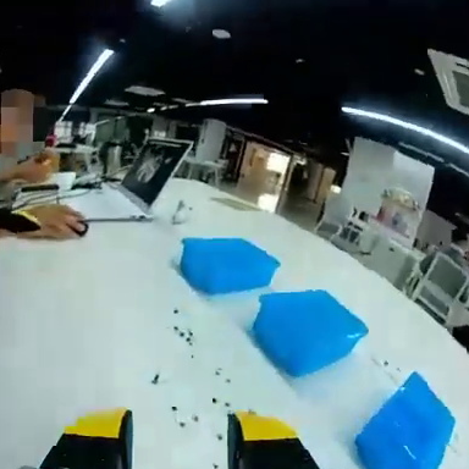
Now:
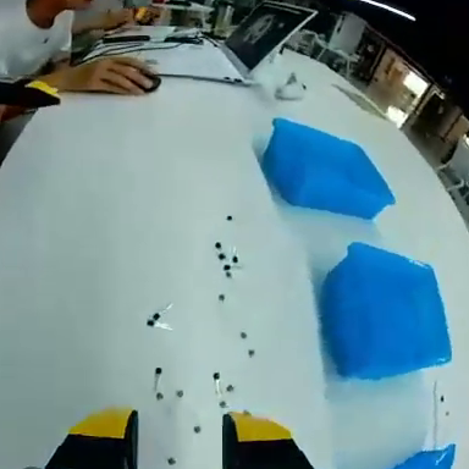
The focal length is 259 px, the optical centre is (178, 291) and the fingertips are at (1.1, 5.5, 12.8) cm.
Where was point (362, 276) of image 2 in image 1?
[277, 313]
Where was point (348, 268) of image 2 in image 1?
[265, 312]
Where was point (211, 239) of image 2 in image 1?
[169, 326]
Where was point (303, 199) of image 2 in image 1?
[218, 288]
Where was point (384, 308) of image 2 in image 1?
[299, 322]
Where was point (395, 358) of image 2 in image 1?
[325, 349]
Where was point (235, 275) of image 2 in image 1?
[194, 342]
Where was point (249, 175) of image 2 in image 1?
[176, 283]
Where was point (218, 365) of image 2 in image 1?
[210, 394]
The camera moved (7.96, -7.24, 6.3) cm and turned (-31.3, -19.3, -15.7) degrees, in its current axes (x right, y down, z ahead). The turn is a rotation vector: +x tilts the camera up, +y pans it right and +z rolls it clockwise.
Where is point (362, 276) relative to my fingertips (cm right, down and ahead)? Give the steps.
Match in image 1: (277, 313)
Lens distortion: too large to triangulate
Depth ~ 17.9 cm
Right of the camera ~ 15.6 cm
Down from the camera ~ -1.2 cm
From the fingertips = (right, down, depth) - fingertips = (15.6, -1.2, 17.9) - (1.1, 5.5, 12.8) = (14.5, -6.7, 5.1) cm
Between the fingers? no
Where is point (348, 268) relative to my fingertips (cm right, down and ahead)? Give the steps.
Match in image 1: (265, 312)
Lens distortion: too large to triangulate
Depth ~ 19.5 cm
Right of the camera ~ 15.2 cm
Down from the camera ~ -2.1 cm
From the fingertips = (right, down, depth) - fingertips = (15.2, -2.1, 19.5) - (1.1, 5.5, 12.8) = (14.1, -7.6, 6.7) cm
Between the fingers? no
